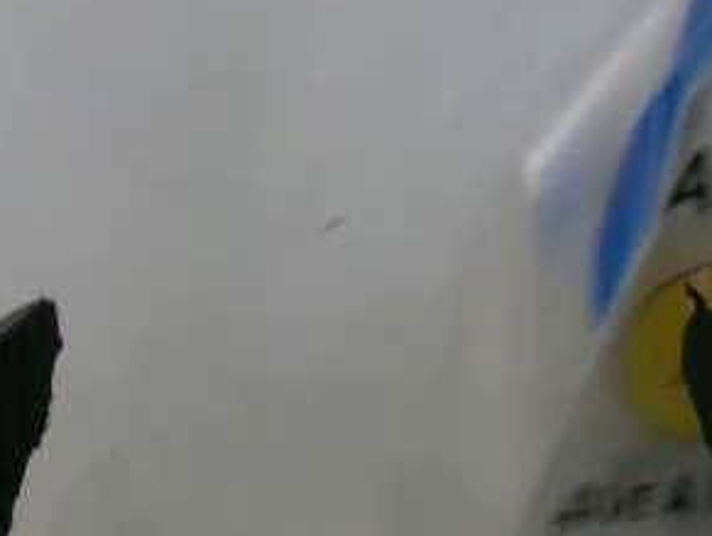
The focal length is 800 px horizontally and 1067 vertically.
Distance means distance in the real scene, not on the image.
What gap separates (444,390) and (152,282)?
172 mm

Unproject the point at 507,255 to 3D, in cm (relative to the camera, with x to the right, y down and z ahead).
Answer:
(8.5, -0.5, 45.3)

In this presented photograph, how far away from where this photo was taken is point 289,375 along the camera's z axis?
1.452 ft

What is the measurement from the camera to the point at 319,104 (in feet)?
1.366

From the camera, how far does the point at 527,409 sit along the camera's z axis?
0.472 meters

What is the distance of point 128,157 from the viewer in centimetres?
40.2

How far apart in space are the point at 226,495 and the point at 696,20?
1.035 ft

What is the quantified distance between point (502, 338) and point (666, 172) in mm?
109

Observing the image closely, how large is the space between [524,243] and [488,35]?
0.287 feet

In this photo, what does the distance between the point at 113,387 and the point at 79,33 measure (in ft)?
0.463

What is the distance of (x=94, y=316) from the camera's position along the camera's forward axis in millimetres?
415

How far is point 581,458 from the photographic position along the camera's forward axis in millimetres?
447

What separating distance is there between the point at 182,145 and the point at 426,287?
14.6 cm

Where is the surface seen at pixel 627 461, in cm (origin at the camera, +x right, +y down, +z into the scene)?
(15.2, 8.2, 45.0)

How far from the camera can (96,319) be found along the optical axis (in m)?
0.415

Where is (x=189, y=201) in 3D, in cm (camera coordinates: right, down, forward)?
(-8.7, -2.6, 41.3)

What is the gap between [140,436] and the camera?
433 millimetres

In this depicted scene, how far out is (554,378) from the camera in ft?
1.518
